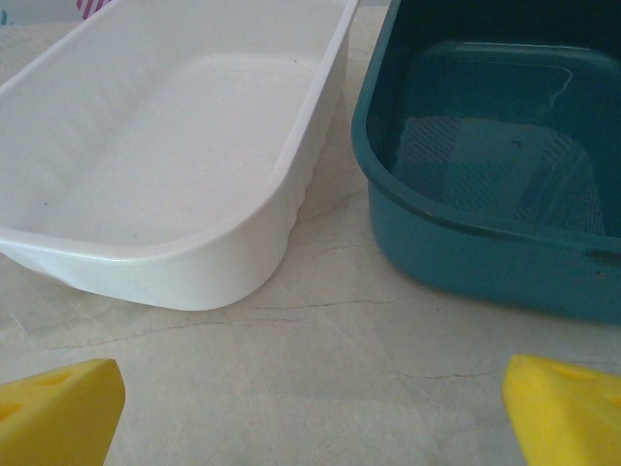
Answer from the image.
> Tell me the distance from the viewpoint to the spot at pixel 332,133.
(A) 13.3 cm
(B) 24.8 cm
(B)
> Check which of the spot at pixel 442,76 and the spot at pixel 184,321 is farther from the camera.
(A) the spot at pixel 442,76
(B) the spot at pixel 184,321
(A)
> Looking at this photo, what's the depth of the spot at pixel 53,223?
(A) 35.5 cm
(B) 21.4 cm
(B)
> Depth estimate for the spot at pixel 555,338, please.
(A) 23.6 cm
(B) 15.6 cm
(B)
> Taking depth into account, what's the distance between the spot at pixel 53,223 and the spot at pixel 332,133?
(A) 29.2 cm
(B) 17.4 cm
(B)
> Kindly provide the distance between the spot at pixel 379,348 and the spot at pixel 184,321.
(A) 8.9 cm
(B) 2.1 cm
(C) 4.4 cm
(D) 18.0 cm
(A)
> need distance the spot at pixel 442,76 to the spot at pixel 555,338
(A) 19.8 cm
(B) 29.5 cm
(A)
